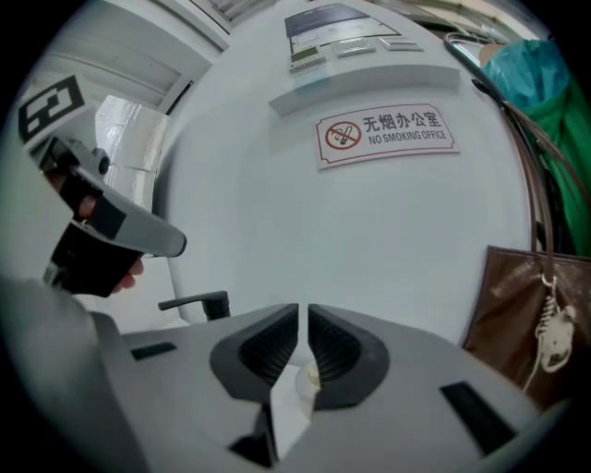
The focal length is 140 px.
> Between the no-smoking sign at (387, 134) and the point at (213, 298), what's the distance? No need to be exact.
38 cm.
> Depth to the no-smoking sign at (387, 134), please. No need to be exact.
18 cm.
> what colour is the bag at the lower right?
Dark brown
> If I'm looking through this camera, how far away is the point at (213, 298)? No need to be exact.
18 cm.
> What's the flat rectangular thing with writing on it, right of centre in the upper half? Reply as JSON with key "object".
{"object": "no smoking office sign"}
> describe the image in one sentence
A fisheye view over a gripper's black ribbed jaws shows a white surface with a no smoking office sign on it, a second device with a black-and-white marker at left, and a brown bag at right.
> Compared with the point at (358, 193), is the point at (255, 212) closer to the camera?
No.
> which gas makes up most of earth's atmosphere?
Nitrogen
